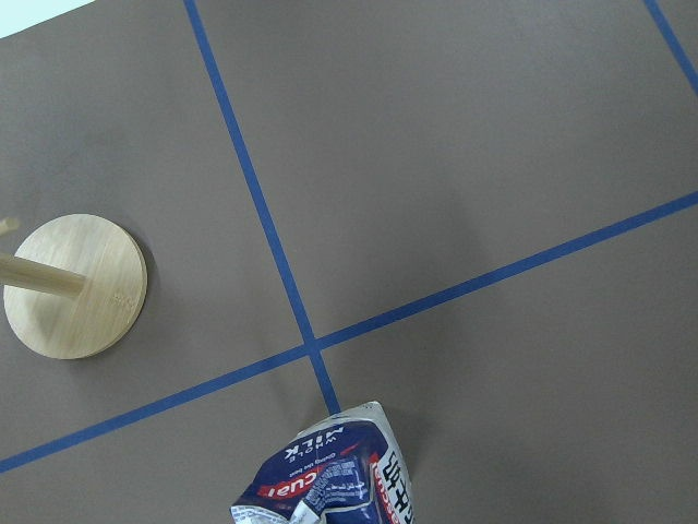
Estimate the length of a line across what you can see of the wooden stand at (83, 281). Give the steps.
Real span ≈ 12.9 cm
Opposite edges: (9, 319), (141, 253)
Apparent span = √((141 − 9)² + (319 − 253)²) = 148 px
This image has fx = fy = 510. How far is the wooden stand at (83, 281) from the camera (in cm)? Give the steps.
Distance from the camera = focal length × real span ÷ apparent span = 510 × 12.9 ÷ 148 = 44.5 cm
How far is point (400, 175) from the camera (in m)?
0.45
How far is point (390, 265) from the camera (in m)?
0.44
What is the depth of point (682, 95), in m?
0.45
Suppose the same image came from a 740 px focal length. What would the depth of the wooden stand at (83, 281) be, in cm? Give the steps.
Distance from the camera = focal length × real span ÷ apparent span = 740 × 12.9 ÷ 148 = 64.5 cm
